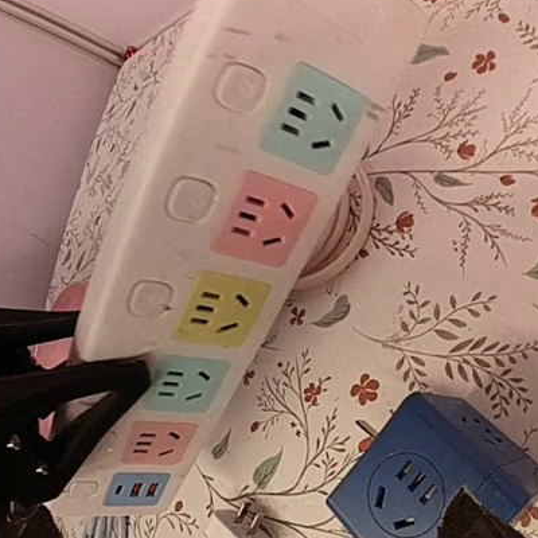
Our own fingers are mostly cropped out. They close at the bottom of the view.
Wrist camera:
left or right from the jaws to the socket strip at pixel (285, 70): right
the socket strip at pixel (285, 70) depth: 138 mm
